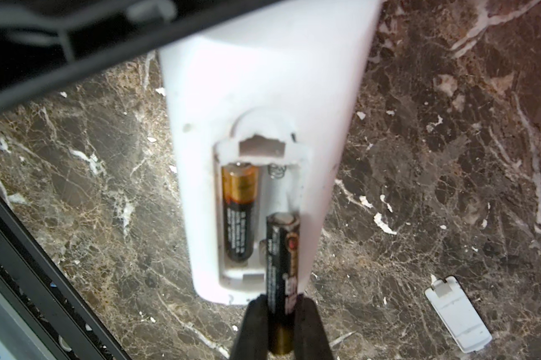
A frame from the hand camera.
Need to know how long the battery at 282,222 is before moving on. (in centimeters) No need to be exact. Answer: 4 cm
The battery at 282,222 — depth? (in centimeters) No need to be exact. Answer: 8 cm
